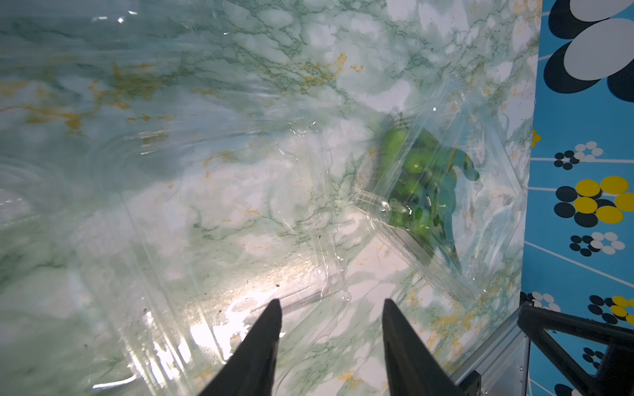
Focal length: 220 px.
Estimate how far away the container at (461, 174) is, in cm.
28.0
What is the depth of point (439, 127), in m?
0.259
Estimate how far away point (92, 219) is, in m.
0.123
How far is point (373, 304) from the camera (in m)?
0.243
